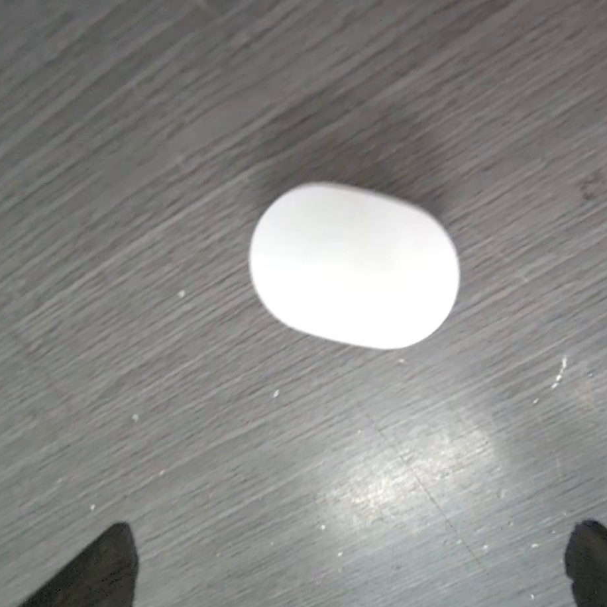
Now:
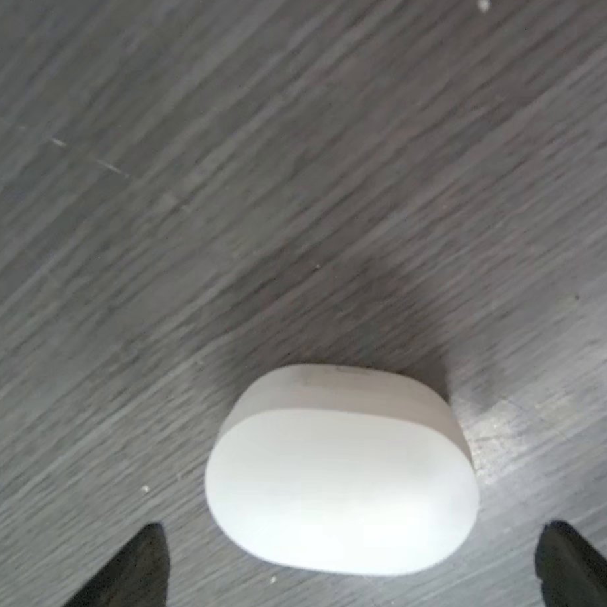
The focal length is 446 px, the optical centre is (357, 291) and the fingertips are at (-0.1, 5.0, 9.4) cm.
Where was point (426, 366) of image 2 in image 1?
[426, 203]
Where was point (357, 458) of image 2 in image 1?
[371, 239]
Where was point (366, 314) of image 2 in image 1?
[382, 154]
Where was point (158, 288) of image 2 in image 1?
[222, 111]
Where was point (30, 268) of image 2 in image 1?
[122, 80]
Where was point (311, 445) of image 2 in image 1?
[335, 224]
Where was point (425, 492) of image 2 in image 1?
[418, 274]
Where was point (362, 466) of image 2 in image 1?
[373, 247]
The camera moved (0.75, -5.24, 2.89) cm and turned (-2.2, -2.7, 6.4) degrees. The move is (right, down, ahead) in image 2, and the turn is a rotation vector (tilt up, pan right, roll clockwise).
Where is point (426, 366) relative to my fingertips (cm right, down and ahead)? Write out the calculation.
In image 1: (426, 203)
Lens distortion: small
With the camera's turn undone = (426, 203) rotated by (2.2, 2.7, -6.4) degrees = (437, 176)
Shift in y = 176 - 366 = -190 px
Pixels from centre = 176 - 291 = -115 px
Depth = (focal length · move down - pixels from centre · move ahead) / shift = (446 · (-5.24) - (-115) · 2.89) / (-190) = (-2337.04 - (-332.35)) / (-190) = -2004.69 / (-190) = 10.6 cm
Right of the camera = (x - centre x) · depth / focal length = (426 - 357) · 10.6 / 446 = 1.6 cm
Down from the camera = (y - centre y) · depth / focal length = (366 - 291) · 10.6 / 446 = 1.8 cm
From the fingertips = (right, down, depth) - fingertips = (1.6, 1.8, 10.6) - (-0.1, 5.0, 9.4) = (1.7, -3.2, 1.2) cm
If I closed now, would that point be between the fingertips? no
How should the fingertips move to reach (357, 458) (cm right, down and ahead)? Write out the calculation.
In image 1: (371, 239)
Lens distortion: small
With the camera's turn undone = (371, 239) rotated by (2.2, 2.7, -6.4) degrees = (385, 219)
Shift in y = 219 - 458 = -239 px
Pixels from centre = 219 - 291 = -72 px
Depth = (focal length · move down - pixels from centre · move ahead) / shift = (446 · (-5.24) - (-72) · 2.89) / (-239) = (-2337.04 - (-208.08)) / (-239) = -2128.96 / (-239) = 8.9 cm
Right of the camera ≈ 0.0 cm
Down from the camera ≈ 3.1 cm
From the fingertips = (right, down, depth) - fingertips = (0.0, 3.1, 8.9) - (-0.1, 5.0, 9.4) = (0.1, -1.9, -0.5) cm
If I closed now, would that point be between the fingertips? no
